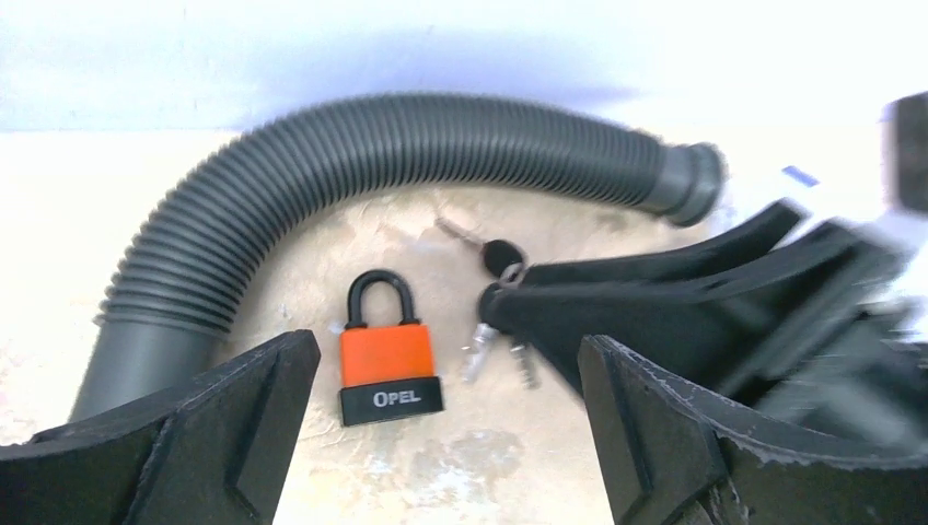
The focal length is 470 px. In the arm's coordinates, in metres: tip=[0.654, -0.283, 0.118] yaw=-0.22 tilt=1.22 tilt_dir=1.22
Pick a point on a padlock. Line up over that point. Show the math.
Padlock: at (391, 391)
Where the gripper would land: (401, 371)
Error right in the picture ≈ -0.004 m
Error up in the picture ≈ -0.009 m
Picture right, in the arm's axes = (cos(yaw), sin(yaw)) = (cos(-0.22), sin(-0.22)) = (0.976, -0.218)
Picture up, in the arm's axes = (-sin(yaw), cos(yaw)) = (0.218, 0.976)
Move = error right * picture right + error up * picture up = -0.004 * (0.976, -0.218) + (-0.009) * (0.218, 0.976) = (-0.006, -0.008) m
New position = tip + move = (0.654, -0.283) + (-0.006, -0.008) = (0.648, -0.291) m
Length of the move = sqrt((-0.006)^2 + (-0.008)^2) = 0.010 m
Already lined up (within 0.02 m)? 0.010 < 0.02, so yes
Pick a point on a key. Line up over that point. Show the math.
Key: at (500, 254)
Where the gripper would land: (401, 371)
Error right in the picture ≈ 0.055 m
Error up in the picture ≈ 0.068 m
Picture right, in the arm's axes = (cos(yaw), sin(yaw)) = (cos(-0.22), sin(-0.22)) = (0.976, -0.218)
Picture up, in the arm's axes = (-sin(yaw), cos(yaw)) = (0.218, 0.976)
Move = error right * picture right + error up * picture up = 0.055 * (0.976, -0.218) + 0.068 * (0.218, 0.976) = (0.069, 0.054) m
New position = tip + move = (0.654, -0.283) + (0.069, 0.054) = (0.723, -0.229) m
Length of the move = sqrt(0.069^2 + 0.054^2) = 0.088 m
Already lined up (within 0.02 m)? 0.088 >= 0.02, so no
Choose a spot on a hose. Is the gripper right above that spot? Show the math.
Hose: at (352, 147)
Where the gripper would land: (401, 371)
Error right in the picture ≈ -0.033 m
Error up in the picture ≈ 0.095 m
Picture right, in the arm's axes = (cos(yaw), sin(yaw)) = (cos(-0.22), sin(-0.22)) = (0.976, -0.218)
Picture up, in the arm's axes = (-sin(yaw), cos(yaw)) = (0.218, 0.976)
Move = error right * picture right + error up * picture up = -0.033 * (0.976, -0.218) + 0.095 * (0.218, 0.976) = (-0.011, 0.100) m
New position = tip + move = (0.654, -0.283) + (-0.011, 0.100) = (0.643, -0.183) m
Length of the move = sqrt((-0.011)^2 + 0.100^2) = 0.101 m
Lined up (within 0.02 m)? 0.101 >= 0.02, so no
